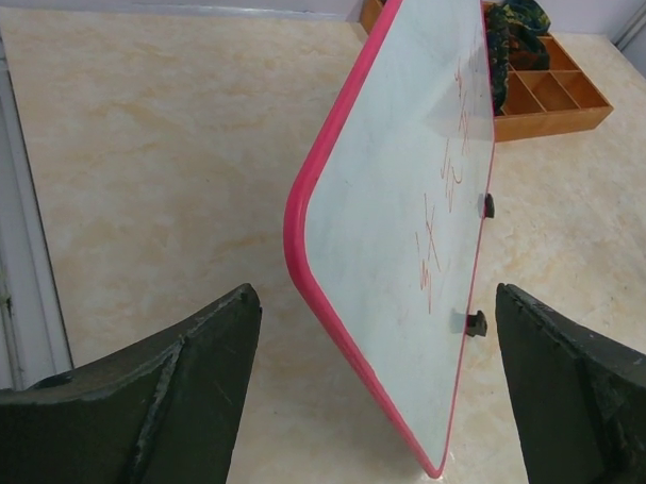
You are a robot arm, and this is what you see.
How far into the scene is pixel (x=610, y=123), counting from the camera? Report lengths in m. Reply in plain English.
Along the camera's viewing axis, pixel (x=610, y=123) is 0.754 meters out.

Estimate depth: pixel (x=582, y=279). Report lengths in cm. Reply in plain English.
Pixel (x=582, y=279) has a depth from the camera of 52.7 centimeters.

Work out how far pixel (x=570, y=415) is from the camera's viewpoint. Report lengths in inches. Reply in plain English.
Measured from the camera, pixel (x=570, y=415) is 3.4 inches away.

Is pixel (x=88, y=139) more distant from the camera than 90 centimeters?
No

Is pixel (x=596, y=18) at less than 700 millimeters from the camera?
No

